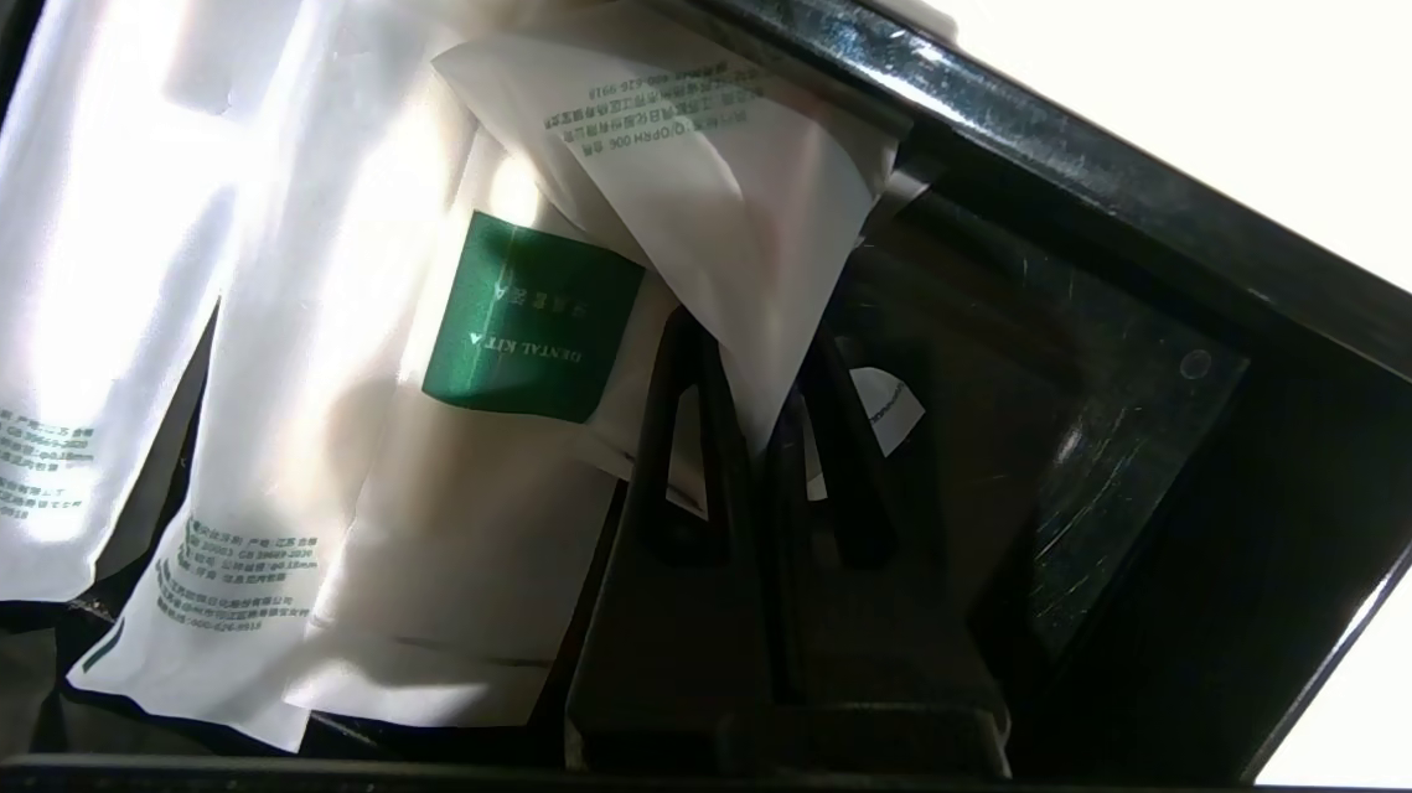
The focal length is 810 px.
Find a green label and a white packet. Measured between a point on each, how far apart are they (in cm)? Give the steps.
Green label: pixel (546, 289), depth ~ 12.5 cm
White packet: pixel (77, 297), depth ~ 12.2 cm
Gap across the image ~ 7.1 cm
Depth gap = 12.5 - 12.2 = 0.3 cm
Straight-line distance = sqrt(gap across the image**2 + depth gap**2) = sqrt(7.1**2 + 0.3**2) = 7.1 cm
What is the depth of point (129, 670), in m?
0.126
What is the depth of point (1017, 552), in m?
0.139
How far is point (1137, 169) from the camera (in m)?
0.078
